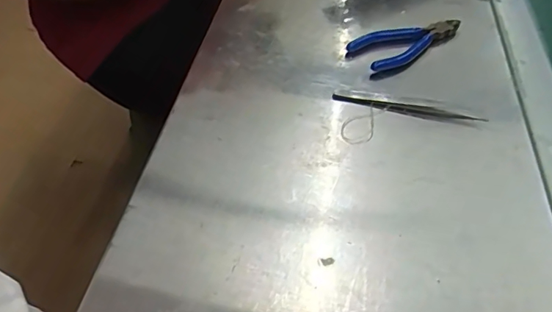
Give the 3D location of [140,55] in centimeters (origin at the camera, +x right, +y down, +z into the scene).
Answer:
(-18.5, -13.7, 66.7)

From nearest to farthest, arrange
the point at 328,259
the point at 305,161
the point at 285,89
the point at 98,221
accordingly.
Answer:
the point at 328,259
the point at 305,161
the point at 285,89
the point at 98,221

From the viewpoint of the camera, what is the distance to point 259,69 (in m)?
0.45

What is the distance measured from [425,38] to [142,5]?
38.5 centimetres

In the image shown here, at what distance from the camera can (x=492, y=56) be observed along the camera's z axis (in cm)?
47.2

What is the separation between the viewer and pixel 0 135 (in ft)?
4.59

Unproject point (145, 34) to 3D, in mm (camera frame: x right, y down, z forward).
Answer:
(-177, -164, 662)

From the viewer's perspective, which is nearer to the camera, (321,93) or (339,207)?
(339,207)

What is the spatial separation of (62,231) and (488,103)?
1.13 meters

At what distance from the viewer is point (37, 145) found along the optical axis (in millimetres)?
1377

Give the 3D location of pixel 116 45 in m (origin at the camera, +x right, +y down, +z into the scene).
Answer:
(-0.218, -0.151, 0.665)

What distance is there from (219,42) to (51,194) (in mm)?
988

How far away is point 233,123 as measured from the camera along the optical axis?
15.82 inches

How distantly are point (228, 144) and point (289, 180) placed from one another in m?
0.06

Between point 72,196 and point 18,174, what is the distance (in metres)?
0.18

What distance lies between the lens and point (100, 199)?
1.26 m

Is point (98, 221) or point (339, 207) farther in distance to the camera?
point (98, 221)

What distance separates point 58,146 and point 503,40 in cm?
122.9

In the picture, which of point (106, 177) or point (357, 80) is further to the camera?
point (106, 177)

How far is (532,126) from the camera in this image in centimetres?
41.3

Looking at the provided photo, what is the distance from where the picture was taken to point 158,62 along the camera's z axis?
66.0cm

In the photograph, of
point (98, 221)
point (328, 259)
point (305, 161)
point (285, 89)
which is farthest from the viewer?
point (98, 221)

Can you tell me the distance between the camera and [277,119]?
1.326 ft
